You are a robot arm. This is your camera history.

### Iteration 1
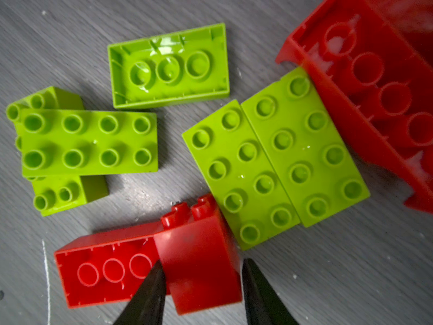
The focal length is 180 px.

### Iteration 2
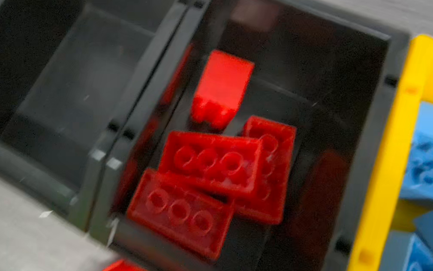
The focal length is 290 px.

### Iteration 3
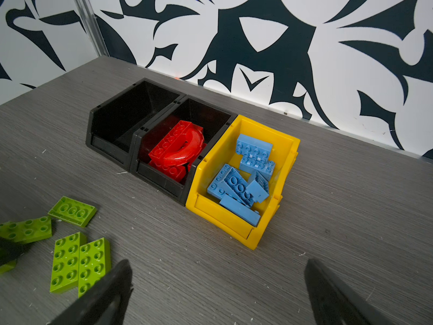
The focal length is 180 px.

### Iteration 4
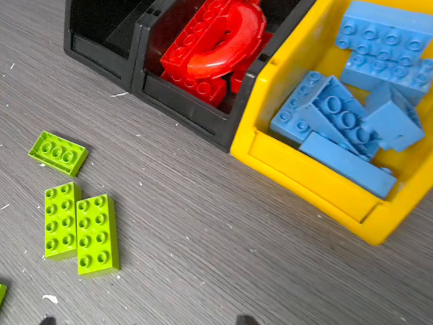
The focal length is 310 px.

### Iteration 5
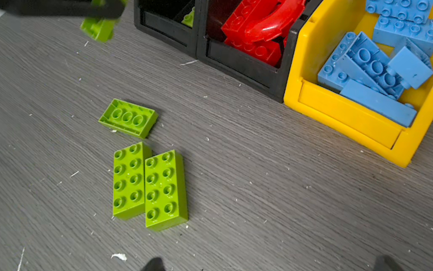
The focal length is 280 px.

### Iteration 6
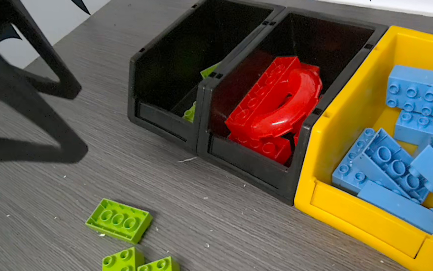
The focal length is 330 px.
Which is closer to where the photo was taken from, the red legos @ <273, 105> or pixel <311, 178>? Pixel <311, 178>.
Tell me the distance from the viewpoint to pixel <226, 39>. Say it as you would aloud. Forty-nine centimetres.
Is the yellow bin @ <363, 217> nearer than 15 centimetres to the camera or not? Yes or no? No.
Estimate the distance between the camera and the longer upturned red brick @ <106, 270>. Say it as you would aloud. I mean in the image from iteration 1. Ten centimetres.
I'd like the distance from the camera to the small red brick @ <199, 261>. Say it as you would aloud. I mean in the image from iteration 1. Eight centimetres.
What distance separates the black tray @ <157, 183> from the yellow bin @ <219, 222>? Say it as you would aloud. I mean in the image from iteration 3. Twelve centimetres.
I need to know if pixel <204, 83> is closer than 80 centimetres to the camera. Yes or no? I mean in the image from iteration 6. Yes.
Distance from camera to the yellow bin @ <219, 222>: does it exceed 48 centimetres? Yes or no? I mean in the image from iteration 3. No.
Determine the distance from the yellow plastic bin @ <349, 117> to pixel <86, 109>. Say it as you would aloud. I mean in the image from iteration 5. Thirty-three centimetres.
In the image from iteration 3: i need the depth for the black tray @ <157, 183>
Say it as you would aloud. Thirty-one centimetres.
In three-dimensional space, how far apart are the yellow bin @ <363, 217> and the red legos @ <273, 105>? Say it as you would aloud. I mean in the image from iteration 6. Fifteen centimetres.
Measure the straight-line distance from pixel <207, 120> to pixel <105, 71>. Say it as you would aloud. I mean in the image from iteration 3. Forty-four centimetres.
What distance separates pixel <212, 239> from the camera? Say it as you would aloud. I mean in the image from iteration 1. Eight centimetres.
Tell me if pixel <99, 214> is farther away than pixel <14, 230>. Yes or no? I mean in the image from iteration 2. No.
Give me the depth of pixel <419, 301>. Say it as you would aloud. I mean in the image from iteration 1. Eleven centimetres.
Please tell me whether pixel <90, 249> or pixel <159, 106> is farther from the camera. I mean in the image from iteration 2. Pixel <90, 249>.
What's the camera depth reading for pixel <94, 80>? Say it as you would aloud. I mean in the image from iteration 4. Thirty-six centimetres.
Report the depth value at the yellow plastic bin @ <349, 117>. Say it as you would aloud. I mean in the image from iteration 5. Twenty-three centimetres.
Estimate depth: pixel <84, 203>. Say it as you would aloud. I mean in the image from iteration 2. Sixteen centimetres.
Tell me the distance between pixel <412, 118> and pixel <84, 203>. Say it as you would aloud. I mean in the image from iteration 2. Eighteen centimetres.
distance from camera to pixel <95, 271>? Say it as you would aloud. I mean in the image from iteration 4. Twenty-five centimetres.
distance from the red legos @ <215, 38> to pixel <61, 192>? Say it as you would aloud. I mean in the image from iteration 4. Twenty-one centimetres.
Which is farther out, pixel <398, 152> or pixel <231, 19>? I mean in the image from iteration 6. Pixel <231, 19>.
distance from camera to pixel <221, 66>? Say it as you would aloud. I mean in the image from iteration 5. Thirty-one centimetres.
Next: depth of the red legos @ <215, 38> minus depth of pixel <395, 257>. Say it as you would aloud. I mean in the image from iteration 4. Five centimetres.
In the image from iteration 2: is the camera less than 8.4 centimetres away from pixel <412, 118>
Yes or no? No.
